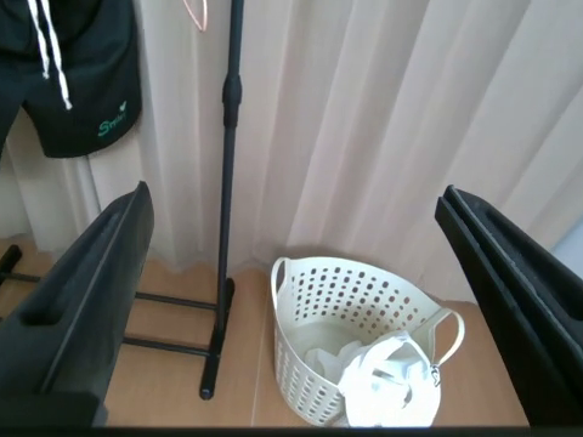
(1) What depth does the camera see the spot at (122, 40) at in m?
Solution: 0.764 meters
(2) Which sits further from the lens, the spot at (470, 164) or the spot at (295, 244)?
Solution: the spot at (295, 244)
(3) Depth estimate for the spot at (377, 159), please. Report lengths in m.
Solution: 1.072 meters
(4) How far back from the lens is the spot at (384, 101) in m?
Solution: 0.967 meters
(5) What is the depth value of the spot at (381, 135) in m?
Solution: 1.023 meters
